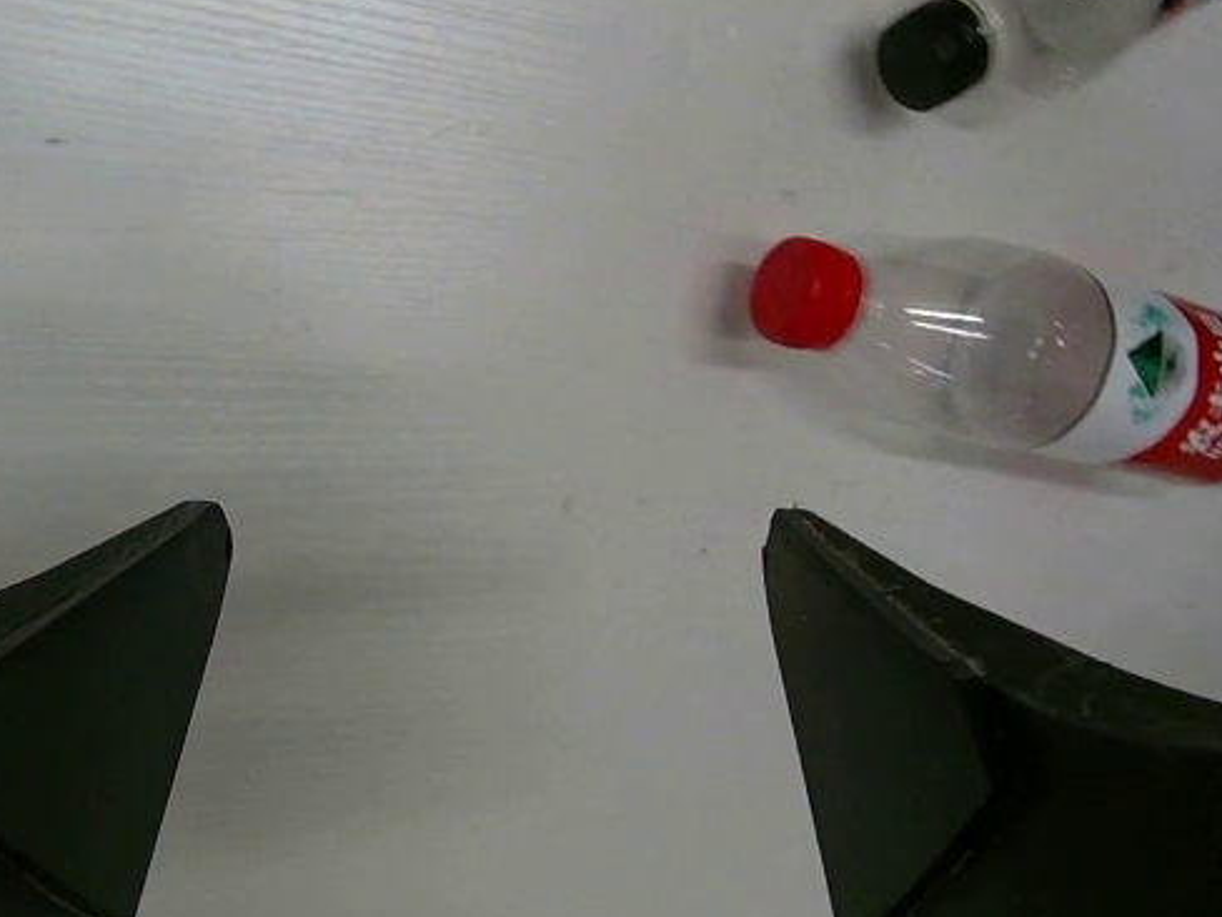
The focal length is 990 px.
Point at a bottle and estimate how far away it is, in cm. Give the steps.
Location: (987, 344)
Endpoints: (1020, 450), (1067, 263)
Span in pixels = sqrt((1067 - 1020)^2 + (450 - 263)^2) = 193 px
Physical span: about 6.2 cm
Distance = focal length * physical span / span in pixels = 990 * 6.2 / 193 = 31.8 cm
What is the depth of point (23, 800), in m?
0.092
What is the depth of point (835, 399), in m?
0.329
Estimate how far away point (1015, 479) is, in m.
0.367
